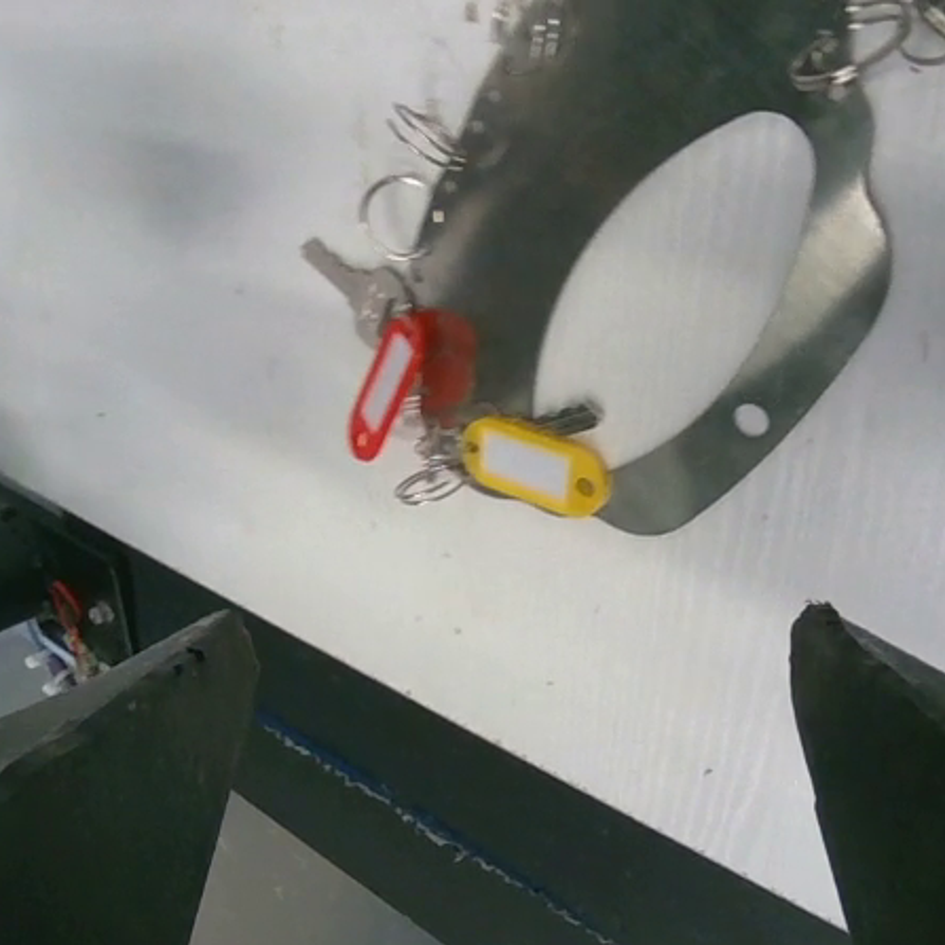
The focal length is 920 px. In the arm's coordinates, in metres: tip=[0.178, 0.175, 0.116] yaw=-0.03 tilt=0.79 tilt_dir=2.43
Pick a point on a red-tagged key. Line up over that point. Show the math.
Red-tagged key: pixel (392, 379)
Spot straight below the gripper: (778, 457)
Offset right in the picture ≈ -0.124 m
Offset up in the picture ≈ 0.000 m
Picture right, in the arm's axes = (cos(yaw), sin(yaw)) = (cos(-0.03), sin(-0.03)) = (1.000, -0.030)
Picture up, in the arm's axes = (-sin(yaw), cos(yaw)) = (0.030, 1.000)
Move = offset right × picture right + offset up × picture up = -0.124 × (1.000, -0.030) + 0.000 × (0.030, 1.000) = (-0.124, 0.004) m
Target = tip + move = (0.178, 0.175) + (-0.124, 0.004) = (0.054, 0.179) m
Length of the move = √((-0.124)² + 0.004²) = 0.124 m
Already lined up (within 0.02 m)? 0.124 ≥ 0.02, so no
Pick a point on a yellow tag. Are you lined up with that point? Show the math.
Yellow tag: pixel (535, 466)
Spot straight below the gripper: (778, 457)
Offset right in the picture ≈ -0.071 m
Offset up in the picture ≈ -0.018 m
Picture right, in the arm's axes = (cos(yaw), sin(yaw)) = (cos(-0.03), sin(-0.03)) = (1.000, -0.030)
Picture up, in the arm's axes = (-sin(yaw), cos(yaw)) = (0.030, 1.000)
Move = offset right × picture right + offset up × picture up = -0.071 × (1.000, -0.030) + (-0.018) × (0.030, 1.000) = (-0.072, -0.016) m
Target = tip + move = (0.178, 0.175) + (-0.072, -0.016) = (0.106, 0.159) m
Length of the move = √((-0.072)² + (-0.016)²) = 0.074 m
Lined up (within 0.02 m)? 0.074 ≥ 0.02, so no
